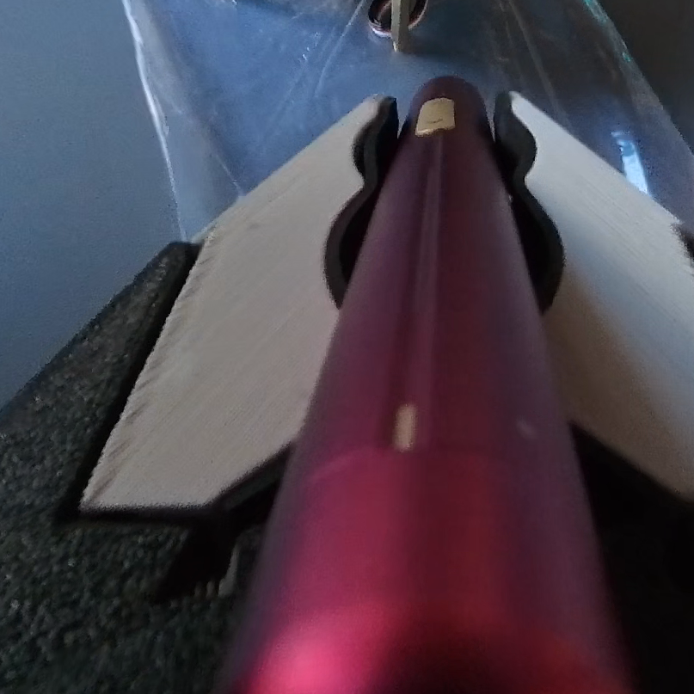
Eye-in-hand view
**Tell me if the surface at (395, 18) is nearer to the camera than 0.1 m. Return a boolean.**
False

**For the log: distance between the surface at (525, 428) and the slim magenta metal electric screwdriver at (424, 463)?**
Roughly 0.9 cm.

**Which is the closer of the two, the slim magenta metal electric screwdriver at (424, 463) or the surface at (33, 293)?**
The slim magenta metal electric screwdriver at (424, 463).

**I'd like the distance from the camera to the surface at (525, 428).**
Roughly 5.7 cm.

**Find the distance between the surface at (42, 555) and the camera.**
Roughly 7.0 cm.

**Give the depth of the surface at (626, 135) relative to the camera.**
Roughly 22.1 cm.

